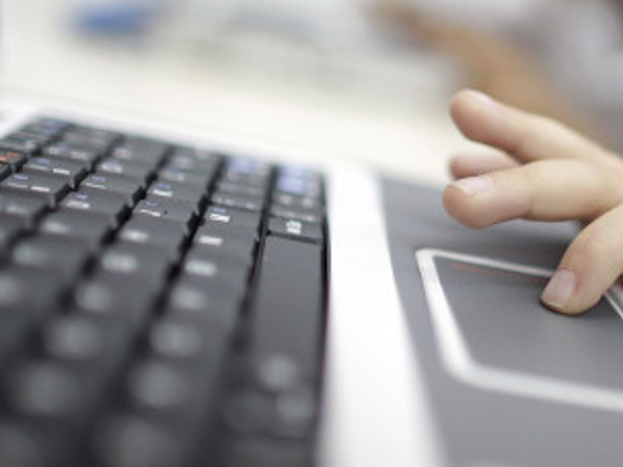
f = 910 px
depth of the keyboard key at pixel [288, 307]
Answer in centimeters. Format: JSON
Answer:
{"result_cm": 24.8}
